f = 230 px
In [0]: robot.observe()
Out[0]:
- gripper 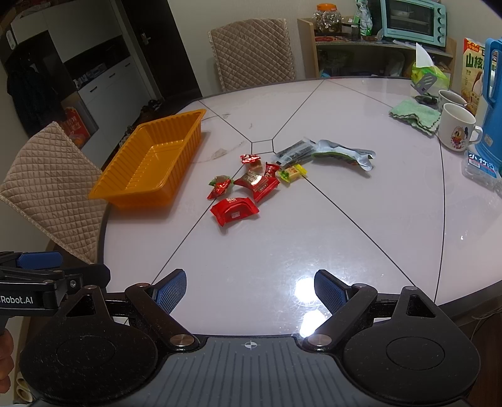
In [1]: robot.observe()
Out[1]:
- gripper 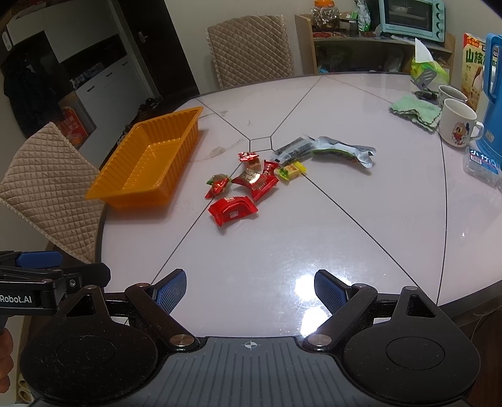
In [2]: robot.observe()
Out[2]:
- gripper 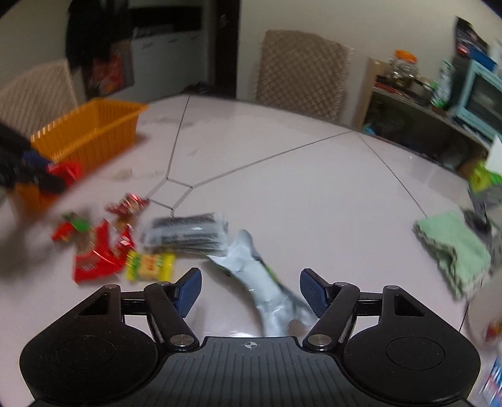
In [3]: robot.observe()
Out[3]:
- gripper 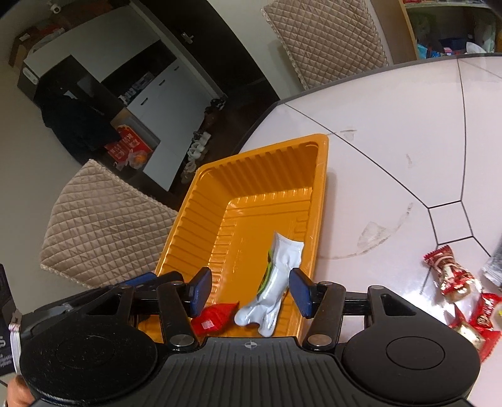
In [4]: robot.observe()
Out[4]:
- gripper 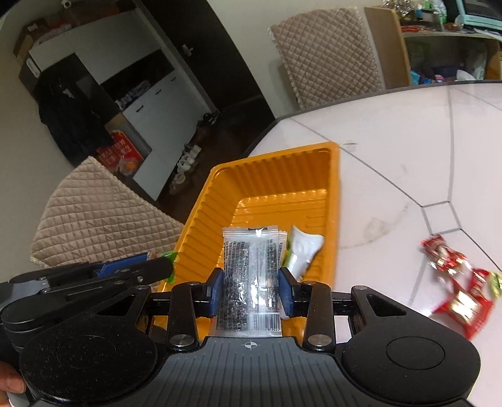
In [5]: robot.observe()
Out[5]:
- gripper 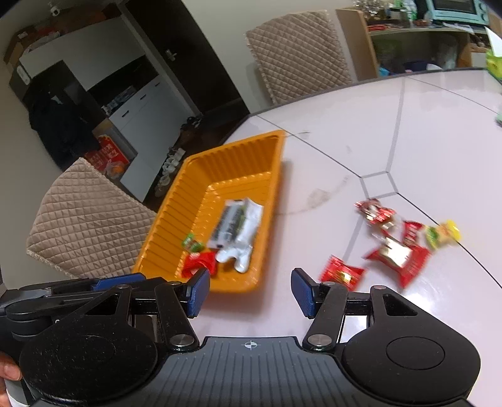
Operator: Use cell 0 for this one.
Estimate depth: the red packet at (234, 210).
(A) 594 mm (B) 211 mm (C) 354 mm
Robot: (C) 354 mm
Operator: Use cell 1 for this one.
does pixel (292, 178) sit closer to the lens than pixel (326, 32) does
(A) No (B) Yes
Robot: (B) Yes
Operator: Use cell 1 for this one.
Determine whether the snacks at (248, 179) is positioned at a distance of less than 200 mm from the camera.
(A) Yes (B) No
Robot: (B) No
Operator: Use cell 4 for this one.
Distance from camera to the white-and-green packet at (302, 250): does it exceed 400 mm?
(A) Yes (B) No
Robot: (B) No
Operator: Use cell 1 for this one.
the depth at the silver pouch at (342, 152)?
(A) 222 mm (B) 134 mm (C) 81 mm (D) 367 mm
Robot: (D) 367 mm
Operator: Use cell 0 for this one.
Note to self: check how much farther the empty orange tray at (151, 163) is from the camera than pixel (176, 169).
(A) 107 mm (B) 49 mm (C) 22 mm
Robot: (A) 107 mm
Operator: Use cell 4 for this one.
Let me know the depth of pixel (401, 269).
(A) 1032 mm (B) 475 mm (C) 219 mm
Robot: (C) 219 mm
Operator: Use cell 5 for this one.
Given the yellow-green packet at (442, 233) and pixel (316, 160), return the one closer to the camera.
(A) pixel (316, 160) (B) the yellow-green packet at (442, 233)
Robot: (B) the yellow-green packet at (442, 233)
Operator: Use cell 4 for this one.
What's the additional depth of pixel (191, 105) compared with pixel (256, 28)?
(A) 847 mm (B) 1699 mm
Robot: (B) 1699 mm
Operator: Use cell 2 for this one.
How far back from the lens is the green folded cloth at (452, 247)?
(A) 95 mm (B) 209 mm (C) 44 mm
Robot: (B) 209 mm
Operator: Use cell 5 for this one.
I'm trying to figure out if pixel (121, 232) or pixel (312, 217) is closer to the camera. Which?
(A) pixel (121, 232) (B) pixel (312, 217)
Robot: (B) pixel (312, 217)
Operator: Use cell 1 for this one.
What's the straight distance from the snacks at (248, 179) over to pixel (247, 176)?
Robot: 7 mm
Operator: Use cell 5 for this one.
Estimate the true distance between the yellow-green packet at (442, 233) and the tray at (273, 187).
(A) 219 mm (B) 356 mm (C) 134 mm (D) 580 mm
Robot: (A) 219 mm
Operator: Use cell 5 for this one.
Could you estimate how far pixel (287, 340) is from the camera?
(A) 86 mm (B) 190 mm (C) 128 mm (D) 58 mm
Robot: (D) 58 mm
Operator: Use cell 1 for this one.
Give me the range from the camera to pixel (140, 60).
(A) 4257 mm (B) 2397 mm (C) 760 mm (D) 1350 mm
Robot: (B) 2397 mm
